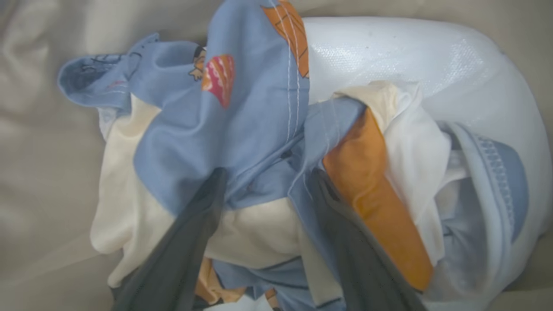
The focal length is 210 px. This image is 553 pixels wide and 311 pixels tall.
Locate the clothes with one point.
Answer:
(242, 130)

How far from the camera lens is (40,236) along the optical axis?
0.449 feet

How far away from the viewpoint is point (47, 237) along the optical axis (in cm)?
13.9

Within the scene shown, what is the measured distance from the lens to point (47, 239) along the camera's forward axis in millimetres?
139
